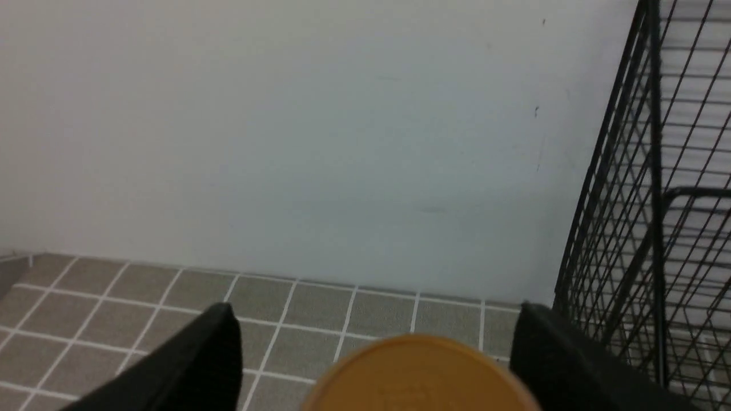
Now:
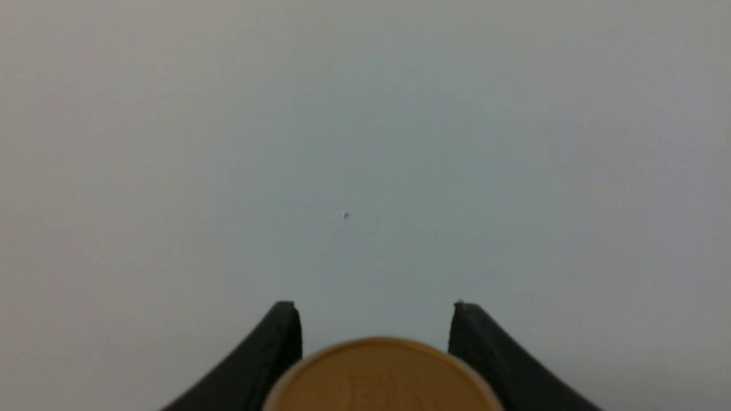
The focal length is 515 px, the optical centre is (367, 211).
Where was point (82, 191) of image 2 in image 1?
out of view
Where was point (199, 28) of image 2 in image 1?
out of view
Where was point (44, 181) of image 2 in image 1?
out of view
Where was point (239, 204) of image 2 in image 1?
out of view
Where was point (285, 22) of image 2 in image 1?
out of view
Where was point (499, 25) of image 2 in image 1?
out of view
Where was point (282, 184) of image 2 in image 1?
out of view
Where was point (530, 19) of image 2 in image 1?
out of view
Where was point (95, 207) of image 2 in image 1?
out of view
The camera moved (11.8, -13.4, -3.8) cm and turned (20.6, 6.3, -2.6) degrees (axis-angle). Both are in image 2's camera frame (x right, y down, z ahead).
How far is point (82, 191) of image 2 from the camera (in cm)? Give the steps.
Same point in image 1: out of view, so can't triangulate
Depth by eye ≈ 27.4 cm
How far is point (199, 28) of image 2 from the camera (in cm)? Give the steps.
Same point in image 1: out of view, so can't triangulate
Depth by eye ≈ 25.4 cm
